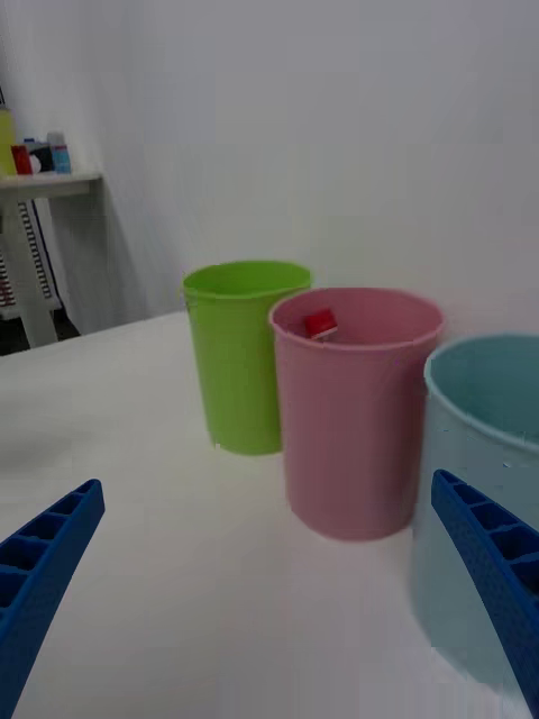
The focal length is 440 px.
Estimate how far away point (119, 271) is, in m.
1.652
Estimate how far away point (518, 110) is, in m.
0.386
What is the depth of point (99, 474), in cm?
56.7
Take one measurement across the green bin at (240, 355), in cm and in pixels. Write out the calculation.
Physical size ≈ 26.6 cm
Edges: (247, 261), (247, 455)
Size in the image = 455 - 261 = 194 px
